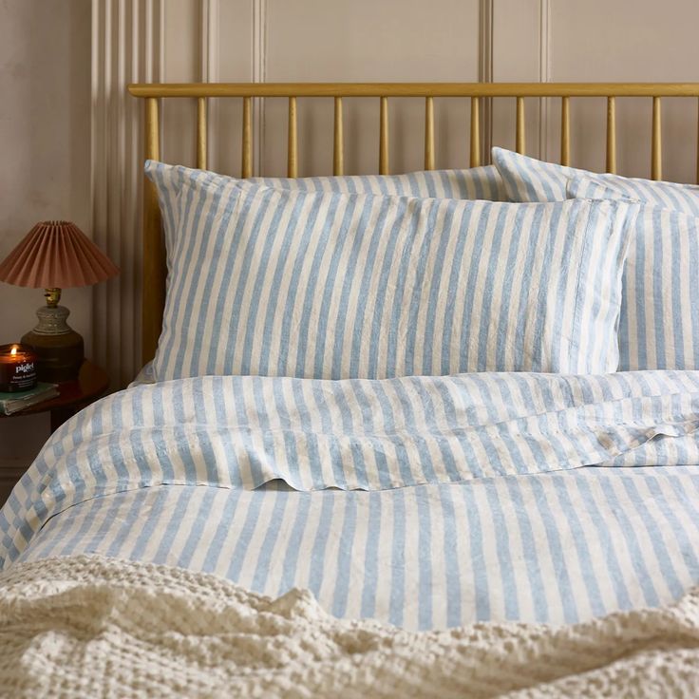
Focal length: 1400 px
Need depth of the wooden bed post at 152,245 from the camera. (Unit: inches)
98.3in

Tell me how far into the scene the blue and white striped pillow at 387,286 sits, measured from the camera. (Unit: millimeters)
2120mm

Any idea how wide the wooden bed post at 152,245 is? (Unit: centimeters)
3.4cm

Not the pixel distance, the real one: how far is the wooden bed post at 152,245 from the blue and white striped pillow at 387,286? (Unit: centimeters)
56.5cm

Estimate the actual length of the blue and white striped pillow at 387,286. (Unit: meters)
0.682m

